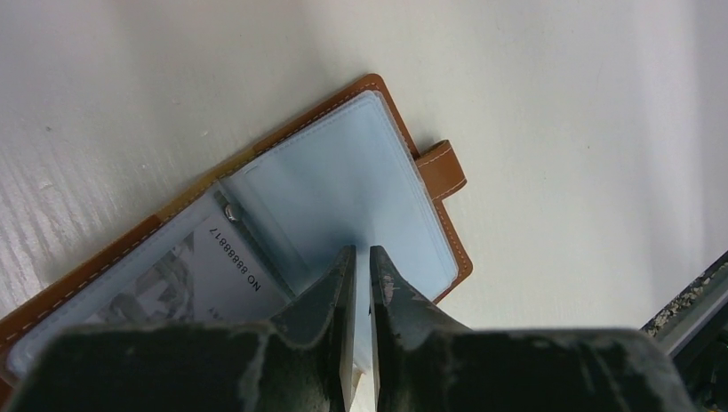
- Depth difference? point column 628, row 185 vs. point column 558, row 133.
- 0.041 m
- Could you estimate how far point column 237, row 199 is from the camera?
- 0.126 m
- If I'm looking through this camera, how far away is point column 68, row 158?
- 0.110 m
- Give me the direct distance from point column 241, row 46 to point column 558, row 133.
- 0.173 m
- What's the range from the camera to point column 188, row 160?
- 0.125 m
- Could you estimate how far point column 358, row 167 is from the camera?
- 0.143 m
